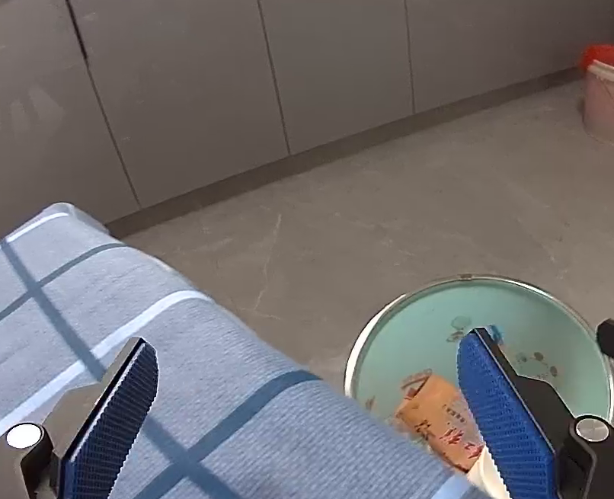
[request] I need to know which is nearer the camera, the spot at pixel (567,190) or the spot at pixel (405,115).
[reply] spot at pixel (567,190)
[request] I need to know which is nearer the camera, the spot at pixel (344,487) or the spot at pixel (537,200).
[reply] spot at pixel (344,487)
[request] I need to know which is nearer the camera, the spot at pixel (404,50) or the spot at pixel (578,286).
[reply] spot at pixel (578,286)
[request] Camera-to-spot at pixel (23,315) range, in cm?
[reply] 31.0
[request] How long would a straight line from the spot at pixel (23,315) to the spot at pixel (578,286) be, in cm?
[reply] 95.5
